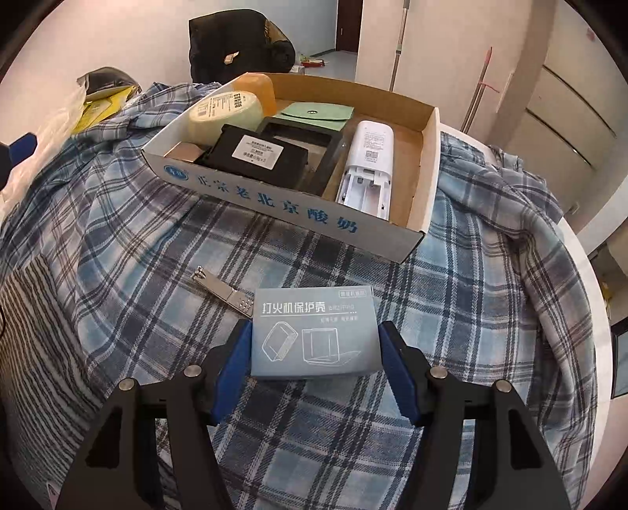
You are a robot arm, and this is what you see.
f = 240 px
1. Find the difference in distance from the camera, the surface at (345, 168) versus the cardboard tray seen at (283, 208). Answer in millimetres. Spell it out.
Thirty-two millimetres.
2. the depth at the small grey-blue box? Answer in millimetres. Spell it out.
One hundred five millimetres.
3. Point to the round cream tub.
(224, 112)
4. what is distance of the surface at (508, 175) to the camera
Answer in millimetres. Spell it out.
One hundred ninety-two millimetres.
